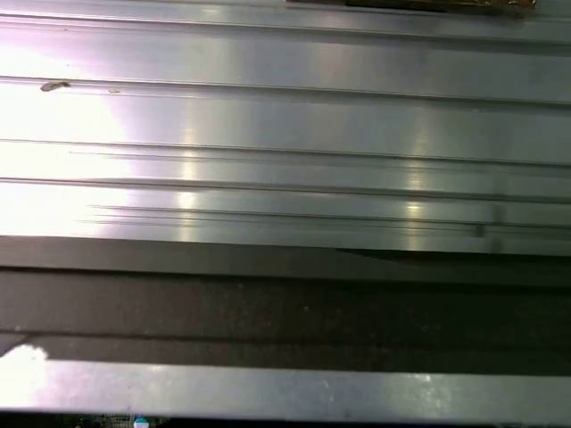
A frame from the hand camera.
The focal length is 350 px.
<question>Give me the depth of the spot at column 209, row 102. Use cm. Round it. Leave out the unit.</question>
<answer>23</answer>
<question>How far away from the viewer does the ribbed table at column 285, row 134 sit? Use cm. Round it. Leave out the unit.</question>
<answer>23</answer>
<question>What distance is there between the spot at column 329, row 179 and the spot at column 472, row 30? Use cm. Round it. Leave out the unit.</question>
<answer>13</answer>
<question>Range to the spot at column 329, row 179? Use cm. Round it. Leave out the unit.</question>
<answer>24</answer>
